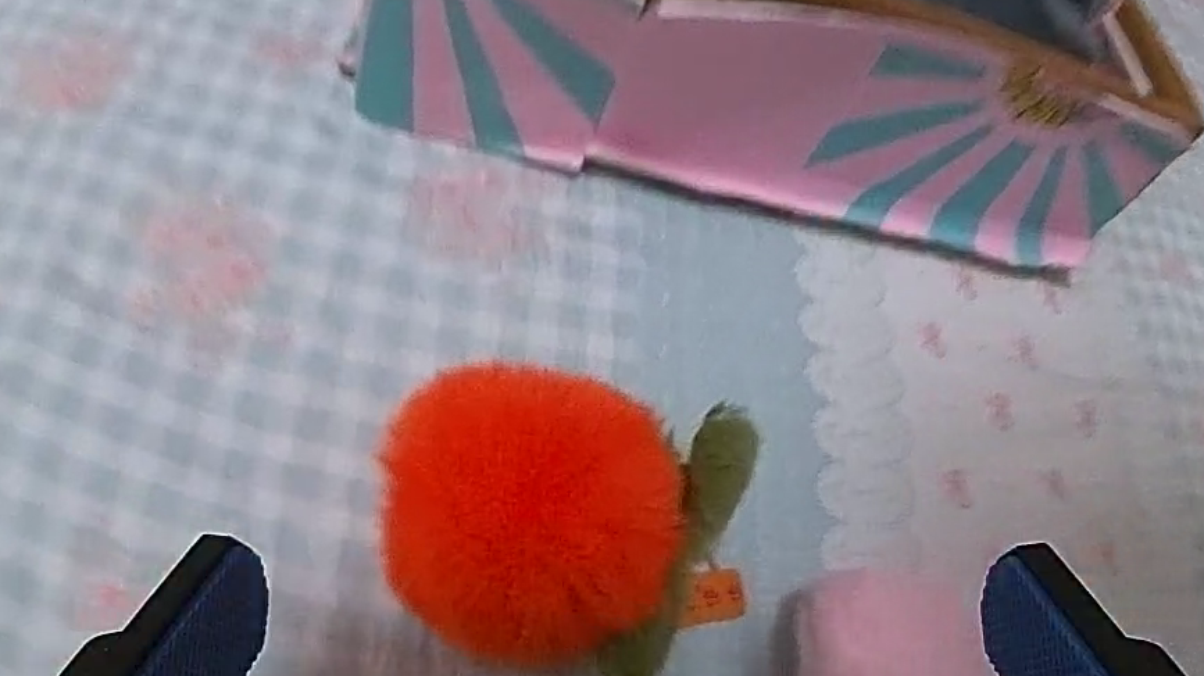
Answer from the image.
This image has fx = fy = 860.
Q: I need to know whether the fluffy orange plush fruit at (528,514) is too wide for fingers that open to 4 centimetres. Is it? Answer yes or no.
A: Yes
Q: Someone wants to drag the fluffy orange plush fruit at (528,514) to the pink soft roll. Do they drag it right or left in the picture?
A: Right
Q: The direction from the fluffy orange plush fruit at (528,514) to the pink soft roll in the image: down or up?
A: Down
